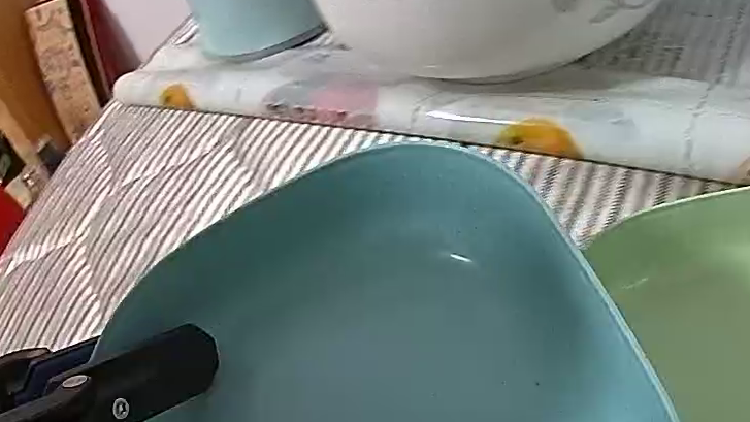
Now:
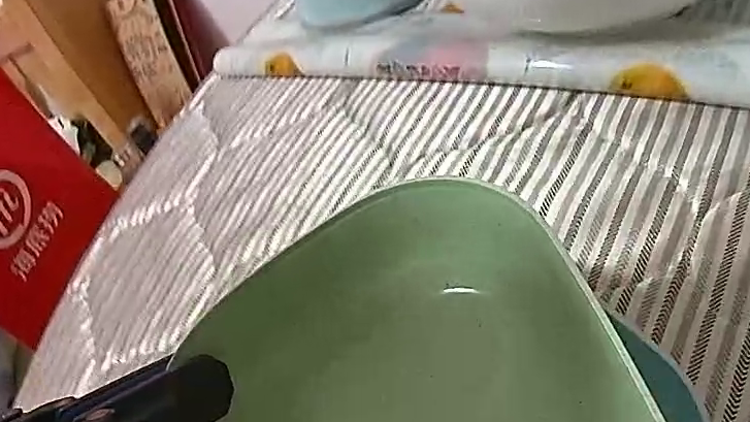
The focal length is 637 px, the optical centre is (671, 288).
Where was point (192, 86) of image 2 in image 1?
[100, 107]
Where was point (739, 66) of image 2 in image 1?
[636, 123]
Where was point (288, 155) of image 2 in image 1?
[177, 196]
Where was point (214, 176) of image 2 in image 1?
[106, 214]
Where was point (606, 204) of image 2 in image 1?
hidden
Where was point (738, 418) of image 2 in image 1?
out of view
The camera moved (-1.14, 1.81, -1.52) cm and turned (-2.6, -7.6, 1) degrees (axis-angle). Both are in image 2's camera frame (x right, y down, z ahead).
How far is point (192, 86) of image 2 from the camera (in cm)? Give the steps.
Match in image 1: (100, 107)
Lens distortion: too large to triangulate
Estimated depth ≈ 59.3 cm
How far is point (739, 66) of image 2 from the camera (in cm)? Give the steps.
Match in image 1: (636, 123)
Lens distortion: too large to triangulate
Estimated depth ≈ 26.2 cm
